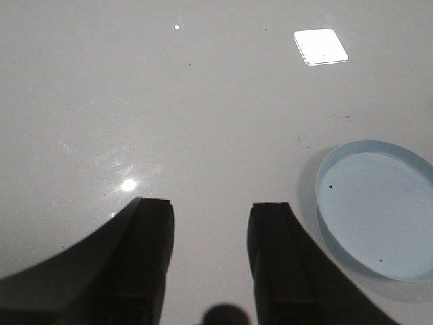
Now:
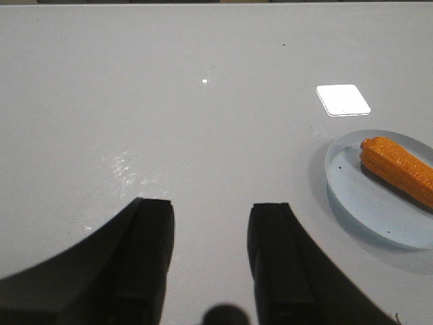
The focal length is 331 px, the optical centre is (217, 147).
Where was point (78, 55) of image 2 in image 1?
[34, 57]
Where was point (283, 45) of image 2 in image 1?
[266, 32]
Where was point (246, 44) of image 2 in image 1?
[225, 33]
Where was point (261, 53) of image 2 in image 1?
[242, 44]
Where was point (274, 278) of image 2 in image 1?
on the gripper
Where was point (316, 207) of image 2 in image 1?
hidden
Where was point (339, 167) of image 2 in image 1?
[330, 186]
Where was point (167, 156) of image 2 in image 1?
[146, 185]
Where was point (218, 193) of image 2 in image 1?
[204, 228]
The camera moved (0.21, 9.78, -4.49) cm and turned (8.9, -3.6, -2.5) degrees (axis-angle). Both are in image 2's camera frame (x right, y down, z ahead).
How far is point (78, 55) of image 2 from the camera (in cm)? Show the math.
Match in image 1: (34, 57)
Lens distortion: small
With the camera's turn undone = (34, 57) rotated by (-8.9, 3.6, 2.5) degrees = (68, 105)
Disparity in y = 105 − 55 = 50 px
Pixels from centre = 105 − 147 = -42 px
Depth = (focal length × move down − pixels from centre × move ahead) / disparity = (331 × 9.78 − (-42) × (-4.49)) / 50 = (3237.18 − 188.58) / 50 = 3048.6 / 50 = 61.0 cm
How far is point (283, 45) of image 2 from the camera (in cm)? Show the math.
Match in image 1: (266, 32)
Lens distortion: small
With the camera's turn undone = (266, 32) rotated by (-8.9, 3.6, 2.5) degrees = (289, 89)
Disparity in y = 89 − 45 = 44 px
Pixels from centre = 89 − 147 = -58 px
Depth = (focal length × move down − pixels from centre × move ahead) / disparity = (331 × 9.78 − (-58) × (-4.49)) / 44 = (3237.18 − 260.42) / 44 = 2976.76 / 44 = 67.7 cm
